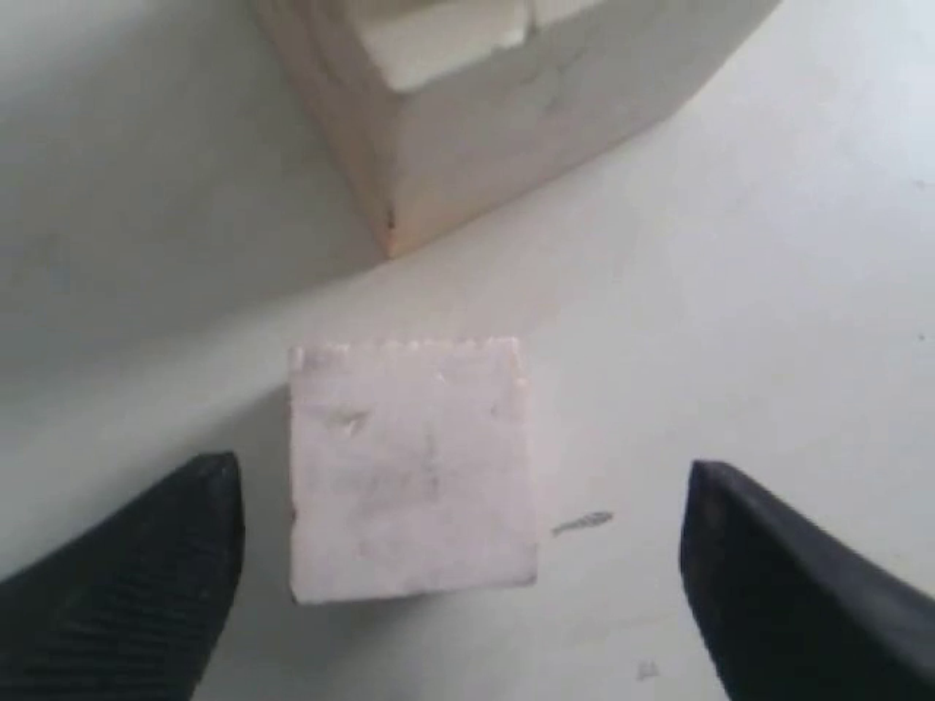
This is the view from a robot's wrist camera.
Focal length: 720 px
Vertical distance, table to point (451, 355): 0.037 m
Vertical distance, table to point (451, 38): 0.078 m
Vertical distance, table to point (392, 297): 0.000 m
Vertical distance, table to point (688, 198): 0.000 m
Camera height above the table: 0.156 m
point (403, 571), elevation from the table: 0.038 m
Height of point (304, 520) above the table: 0.037 m
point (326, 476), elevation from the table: 0.037 m
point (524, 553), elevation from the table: 0.039 m
